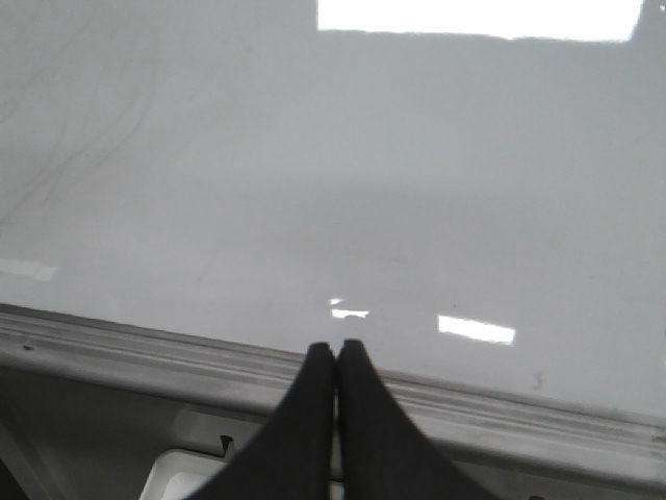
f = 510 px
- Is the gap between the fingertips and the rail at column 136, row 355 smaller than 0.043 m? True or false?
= False
